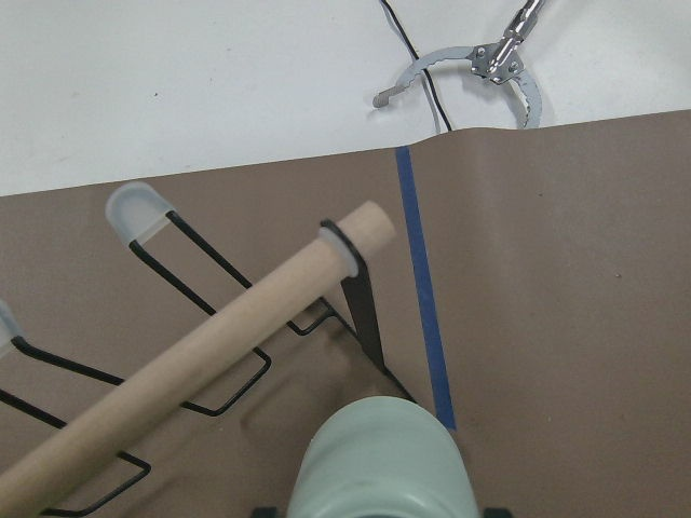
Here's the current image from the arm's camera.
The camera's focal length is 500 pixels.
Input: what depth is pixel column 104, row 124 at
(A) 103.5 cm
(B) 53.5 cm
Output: (B)
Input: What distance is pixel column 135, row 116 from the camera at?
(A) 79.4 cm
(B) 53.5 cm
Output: (B)
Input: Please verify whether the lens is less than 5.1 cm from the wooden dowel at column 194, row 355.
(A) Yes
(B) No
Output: (B)
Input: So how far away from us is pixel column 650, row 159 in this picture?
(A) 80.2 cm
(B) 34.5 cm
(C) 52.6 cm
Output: (B)
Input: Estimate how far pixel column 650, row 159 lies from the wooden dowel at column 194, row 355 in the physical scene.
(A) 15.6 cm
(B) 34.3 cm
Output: (B)
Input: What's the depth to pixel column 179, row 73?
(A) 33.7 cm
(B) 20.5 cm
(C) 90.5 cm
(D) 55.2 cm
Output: (D)
